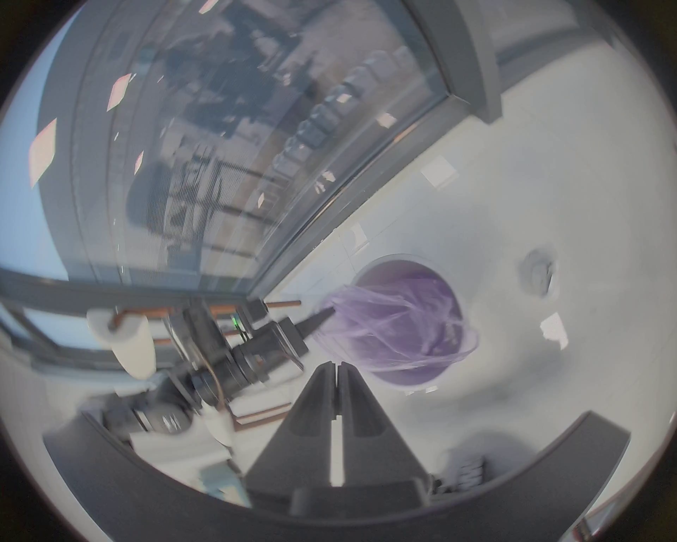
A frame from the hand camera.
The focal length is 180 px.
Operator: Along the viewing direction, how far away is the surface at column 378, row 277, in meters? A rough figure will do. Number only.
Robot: 0.36
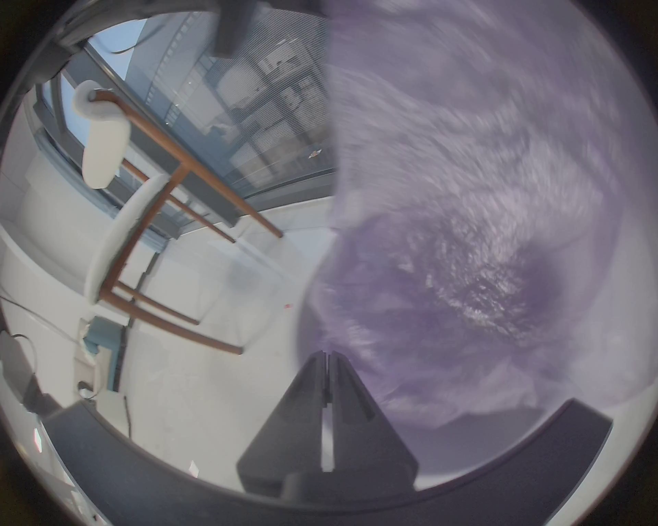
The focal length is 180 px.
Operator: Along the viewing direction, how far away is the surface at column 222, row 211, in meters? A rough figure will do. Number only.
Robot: 0.88
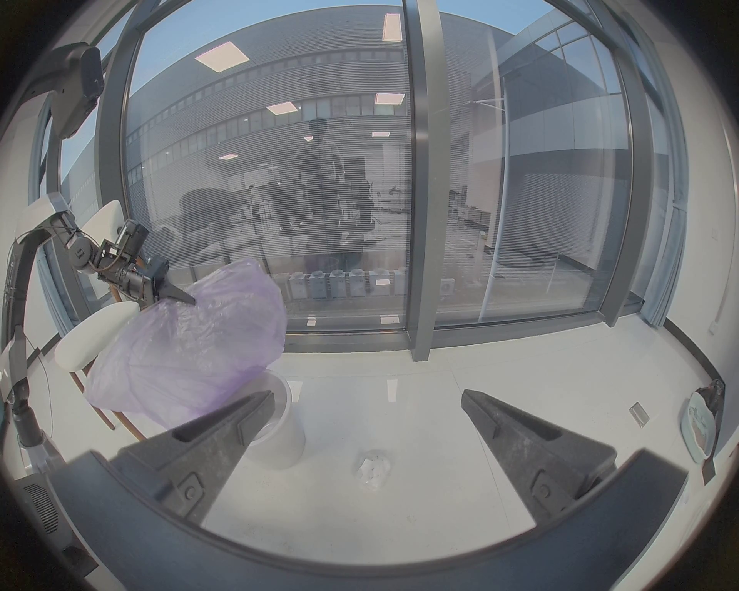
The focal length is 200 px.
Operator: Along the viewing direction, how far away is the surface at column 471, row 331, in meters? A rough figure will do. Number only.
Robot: 0.85
